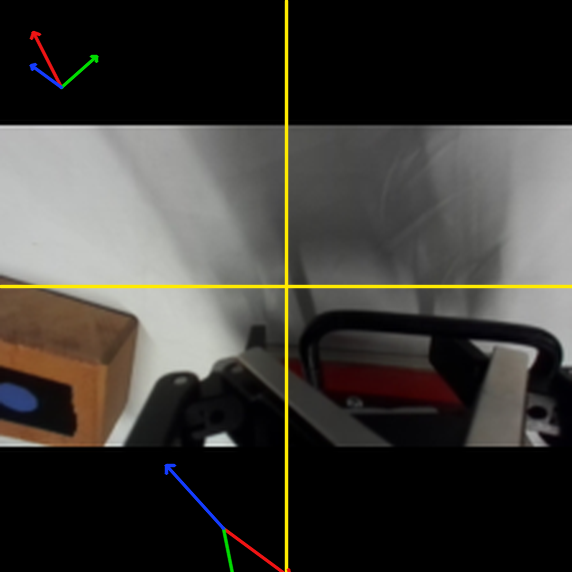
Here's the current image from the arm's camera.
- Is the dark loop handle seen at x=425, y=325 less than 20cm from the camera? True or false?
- true
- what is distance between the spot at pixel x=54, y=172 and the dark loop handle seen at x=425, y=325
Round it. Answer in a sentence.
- That's roughly 17cm.
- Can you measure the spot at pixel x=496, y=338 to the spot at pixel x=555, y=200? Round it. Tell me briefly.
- 7cm
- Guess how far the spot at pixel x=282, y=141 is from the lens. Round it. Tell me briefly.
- 13cm.
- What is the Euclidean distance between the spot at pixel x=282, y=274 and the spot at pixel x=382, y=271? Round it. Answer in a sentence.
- It's about 5cm.
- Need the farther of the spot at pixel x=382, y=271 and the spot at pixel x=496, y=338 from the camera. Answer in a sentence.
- The spot at pixel x=382, y=271 is more distant.
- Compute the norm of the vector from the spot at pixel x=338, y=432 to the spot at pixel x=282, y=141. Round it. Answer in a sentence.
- I get 11cm.
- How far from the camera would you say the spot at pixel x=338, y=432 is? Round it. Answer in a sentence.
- It's 7cm away.
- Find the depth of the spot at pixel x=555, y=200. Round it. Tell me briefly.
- Estimated at 14cm.
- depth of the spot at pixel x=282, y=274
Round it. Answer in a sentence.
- I'd estimate 16cm.
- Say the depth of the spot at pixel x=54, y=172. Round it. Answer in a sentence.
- It's about 14cm away.
